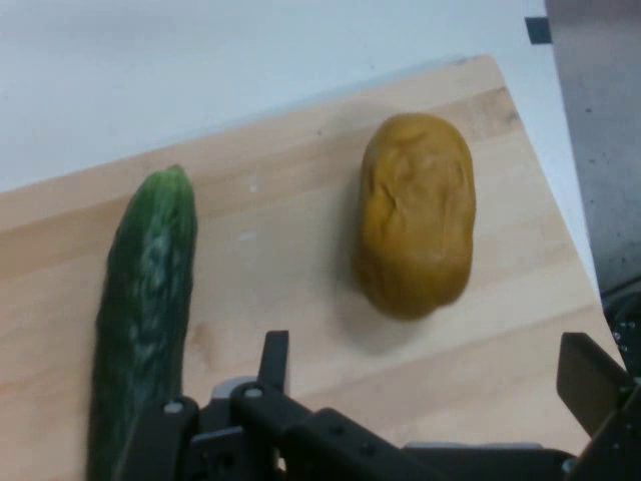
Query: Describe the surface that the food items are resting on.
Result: a light wooden board
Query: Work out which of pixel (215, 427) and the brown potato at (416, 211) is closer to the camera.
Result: Pixel (215, 427).
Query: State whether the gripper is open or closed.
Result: The gripper is open.
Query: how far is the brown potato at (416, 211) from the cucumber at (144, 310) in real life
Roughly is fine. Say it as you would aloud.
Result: One hundred twenty-one millimetres.
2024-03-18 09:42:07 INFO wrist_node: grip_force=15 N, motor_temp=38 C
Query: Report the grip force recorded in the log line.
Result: The recorded grip force is 15 N.
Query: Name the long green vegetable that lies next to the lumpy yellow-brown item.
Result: a cucumber
